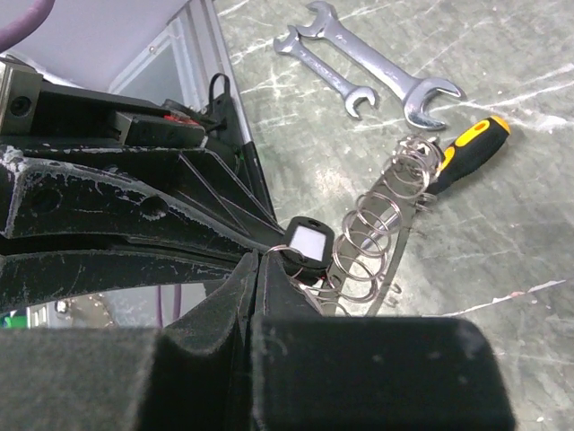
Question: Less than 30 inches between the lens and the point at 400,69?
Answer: yep

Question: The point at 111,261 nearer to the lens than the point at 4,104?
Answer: nope

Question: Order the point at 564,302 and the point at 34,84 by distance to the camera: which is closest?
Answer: In this photo, of the point at 564,302 and the point at 34,84, the one closer to the camera is the point at 34,84.

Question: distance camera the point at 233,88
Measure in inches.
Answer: The point at 233,88 has a depth from the camera of 19.8 inches.

